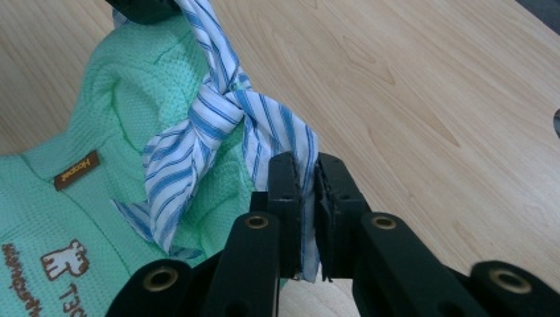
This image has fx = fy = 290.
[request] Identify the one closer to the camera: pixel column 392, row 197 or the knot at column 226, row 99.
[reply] knot at column 226, row 99
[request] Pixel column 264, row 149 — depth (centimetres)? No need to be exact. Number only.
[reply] 9
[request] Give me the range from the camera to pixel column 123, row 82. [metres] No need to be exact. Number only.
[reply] 0.13
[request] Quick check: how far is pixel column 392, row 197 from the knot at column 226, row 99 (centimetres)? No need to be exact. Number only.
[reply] 15
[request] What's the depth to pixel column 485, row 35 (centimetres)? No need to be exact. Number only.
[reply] 27
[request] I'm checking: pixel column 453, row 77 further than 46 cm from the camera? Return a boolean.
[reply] False
